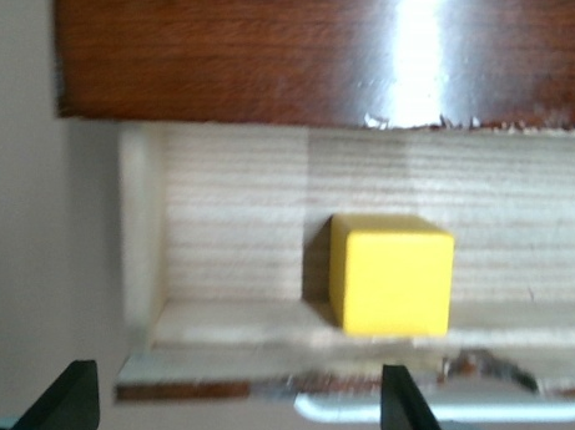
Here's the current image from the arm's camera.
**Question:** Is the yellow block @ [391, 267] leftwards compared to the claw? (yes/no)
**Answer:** No

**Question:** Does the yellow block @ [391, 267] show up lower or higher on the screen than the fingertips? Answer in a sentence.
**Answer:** In the image, the yellow block @ [391, 267] appears higher than the fingertips.

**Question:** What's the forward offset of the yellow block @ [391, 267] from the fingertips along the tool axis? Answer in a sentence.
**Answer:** Projected onto the approach axis, the distance from the fingertips to the yellow block @ [391, 267] comes to 2.1 in.

